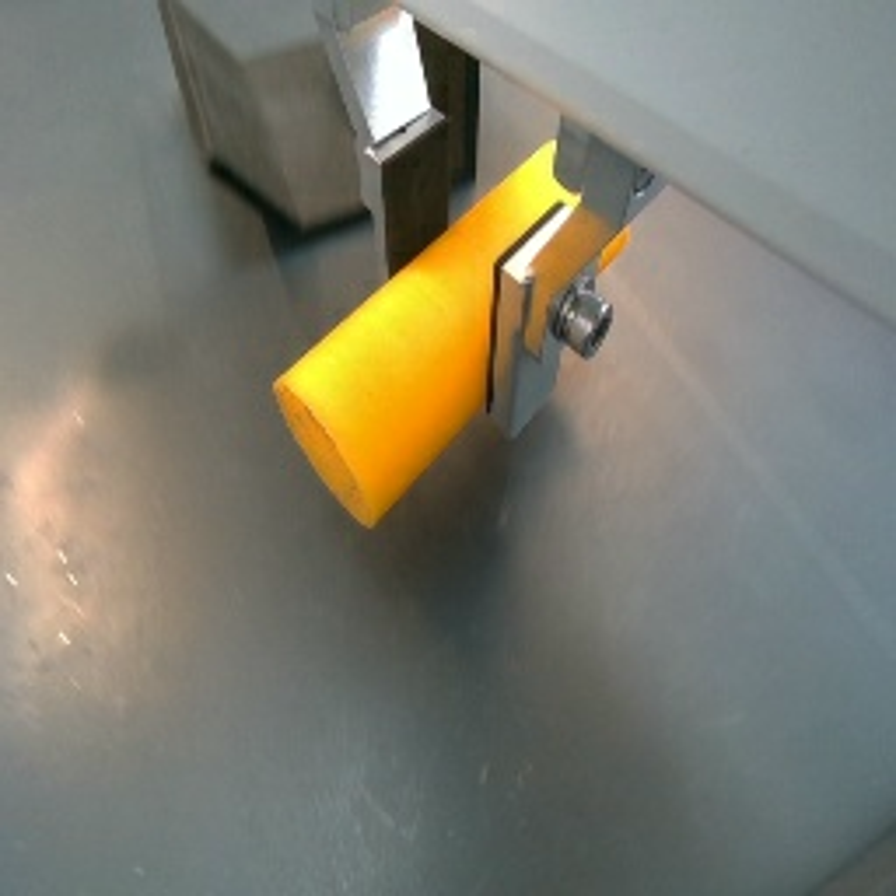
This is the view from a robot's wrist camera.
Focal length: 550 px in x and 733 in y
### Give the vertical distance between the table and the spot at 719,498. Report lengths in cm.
About 0.0 centimeters.

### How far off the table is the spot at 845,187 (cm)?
About 10.6 centimeters.

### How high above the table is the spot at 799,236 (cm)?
About 10.1 centimeters.

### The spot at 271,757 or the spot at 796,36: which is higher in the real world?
The spot at 796,36.

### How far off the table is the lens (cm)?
About 13.4 centimeters.

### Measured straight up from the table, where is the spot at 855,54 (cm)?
About 11.3 centimeters.

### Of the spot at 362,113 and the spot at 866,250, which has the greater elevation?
The spot at 866,250.

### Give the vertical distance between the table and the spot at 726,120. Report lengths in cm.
About 10.6 centimeters.

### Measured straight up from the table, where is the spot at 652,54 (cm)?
About 10.8 centimeters.

